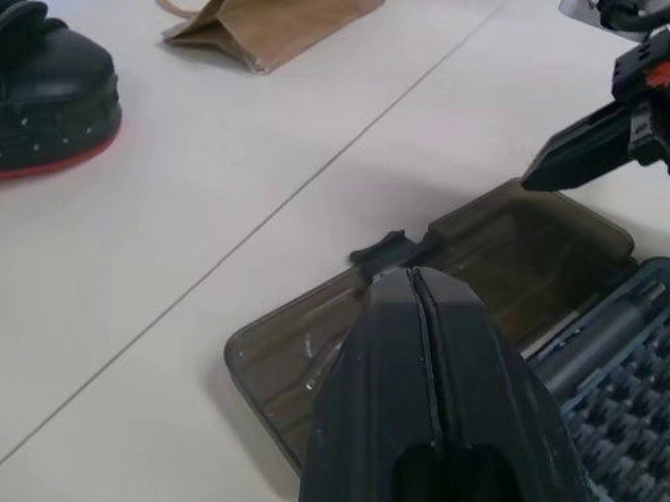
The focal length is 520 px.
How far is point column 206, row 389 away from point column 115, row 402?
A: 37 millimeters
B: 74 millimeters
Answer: A: 37 millimeters
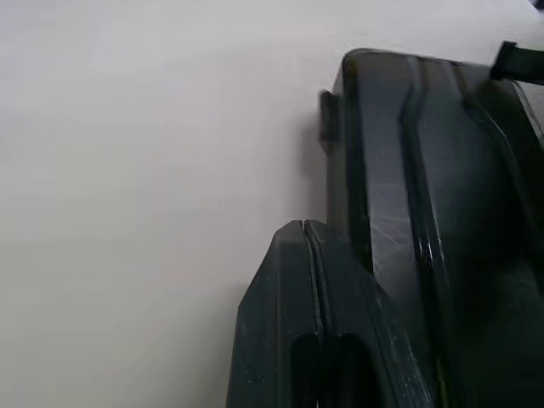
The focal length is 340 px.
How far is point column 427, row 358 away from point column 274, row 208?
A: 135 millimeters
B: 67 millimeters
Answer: B: 67 millimeters
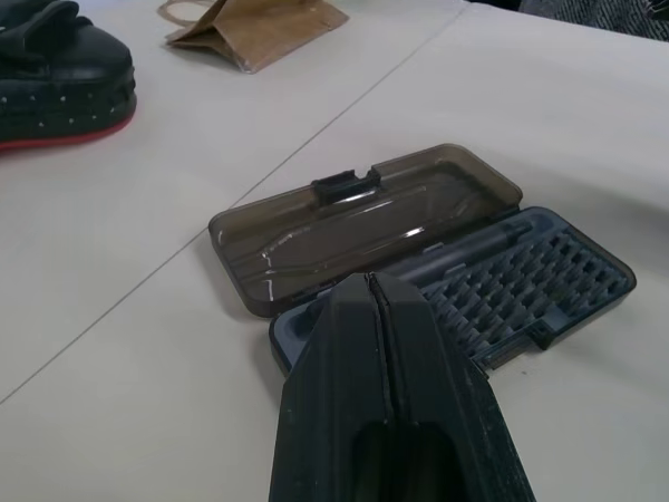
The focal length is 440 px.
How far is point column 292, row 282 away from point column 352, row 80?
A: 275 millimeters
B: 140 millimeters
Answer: A: 275 millimeters
